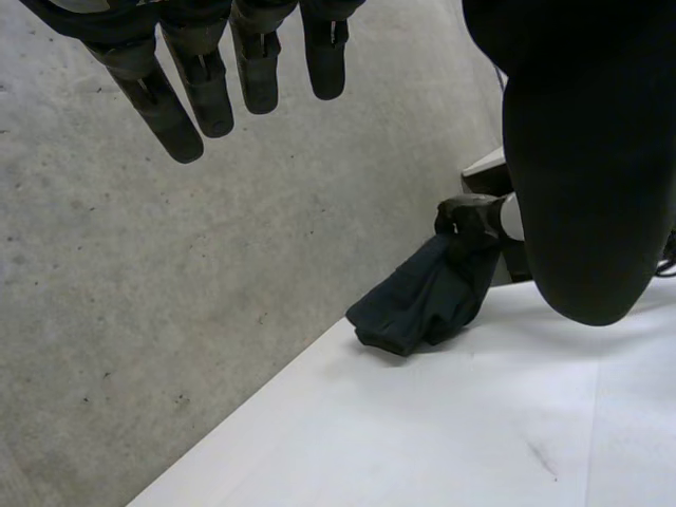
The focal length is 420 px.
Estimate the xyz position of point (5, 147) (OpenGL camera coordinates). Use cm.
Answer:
(-40.3, 13.3, -49.7)

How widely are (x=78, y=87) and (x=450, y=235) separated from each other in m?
0.575

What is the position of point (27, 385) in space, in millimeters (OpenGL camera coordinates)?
(-360, -149, -476)

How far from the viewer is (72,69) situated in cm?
56.6

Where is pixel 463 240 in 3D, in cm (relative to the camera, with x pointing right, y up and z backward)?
(18.3, 2.5, -61.2)

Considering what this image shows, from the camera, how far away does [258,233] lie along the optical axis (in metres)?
0.767

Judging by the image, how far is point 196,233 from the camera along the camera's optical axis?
67.2 cm

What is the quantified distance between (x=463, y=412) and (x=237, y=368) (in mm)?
390

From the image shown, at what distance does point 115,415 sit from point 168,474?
107mm

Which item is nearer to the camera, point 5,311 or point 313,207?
point 5,311

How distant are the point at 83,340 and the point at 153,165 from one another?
0.274 meters

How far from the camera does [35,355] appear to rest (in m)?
0.486

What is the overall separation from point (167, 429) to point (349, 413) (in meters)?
0.267

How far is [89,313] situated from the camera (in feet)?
1.759

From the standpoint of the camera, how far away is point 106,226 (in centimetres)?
56.8

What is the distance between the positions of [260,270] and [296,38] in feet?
1.792

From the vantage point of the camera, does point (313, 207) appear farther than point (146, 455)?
Yes

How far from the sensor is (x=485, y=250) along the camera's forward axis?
60.4cm

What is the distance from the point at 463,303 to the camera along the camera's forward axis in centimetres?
61.5

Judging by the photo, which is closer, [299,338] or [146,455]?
[146,455]

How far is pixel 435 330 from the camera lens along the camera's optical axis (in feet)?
2.018
